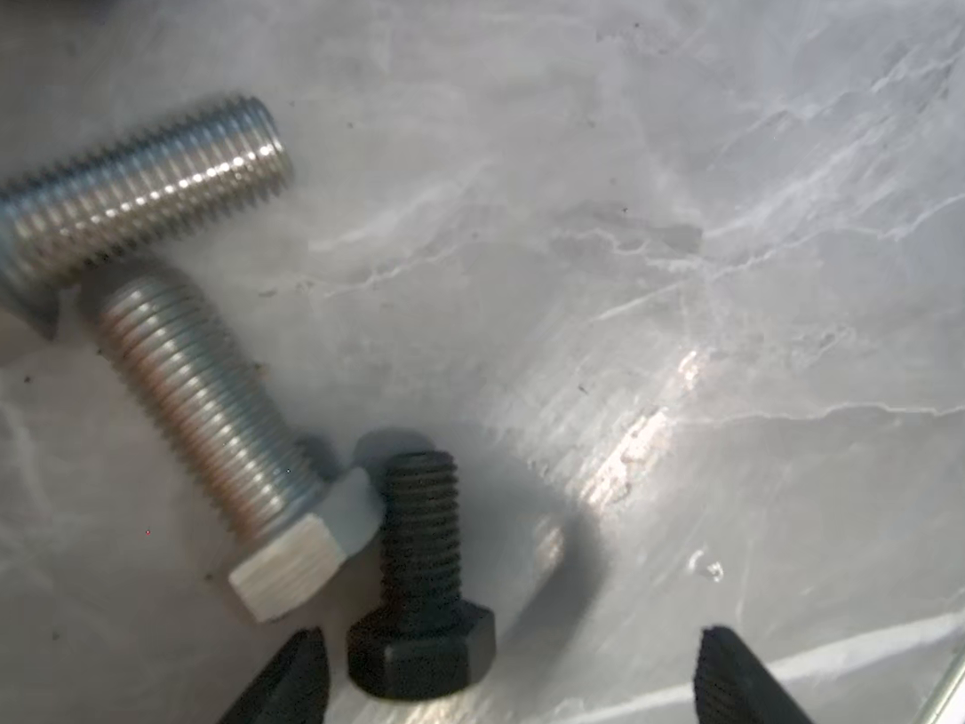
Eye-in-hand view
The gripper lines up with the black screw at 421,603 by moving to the left.
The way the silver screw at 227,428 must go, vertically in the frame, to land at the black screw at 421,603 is down.
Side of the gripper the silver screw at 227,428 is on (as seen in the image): left
